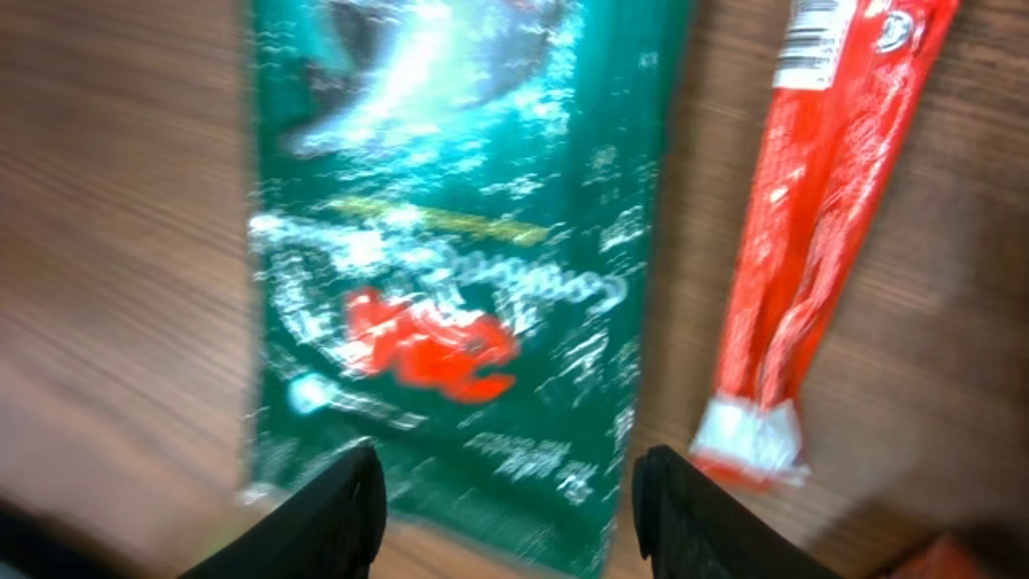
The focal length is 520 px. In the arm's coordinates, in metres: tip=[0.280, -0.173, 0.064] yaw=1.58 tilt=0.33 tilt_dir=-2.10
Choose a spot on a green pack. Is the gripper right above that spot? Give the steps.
Green pack: pixel (459, 127)
Spot straight below the gripper: (572, 349)
Offset right in the image ≈ -0.032 m
Offset up in the image ≈ 0.061 m
Image right, in the arm's axes = (cos(yaw), sin(yaw)) = (cos(1.58), sin(1.58)) = (-0.009, 1.000)
Image up, in the arm's axes = (-sin(yaw), cos(yaw)) = (-1.000, -0.009)
Move = offset right × image right + offset up × image up = -0.032 × (-0.009, 1.000) + 0.061 × (-1.000, -0.009) = (-0.061, -0.033) m
Goal = tip + move = (0.280, -0.173) + (-0.061, -0.033) = (0.219, -0.206) m
Length of the move = √((-0.061)² + (-0.033)²) = 0.069 m
Lined up (within 0.02 m)? 0.069 ≥ 0.02, so no
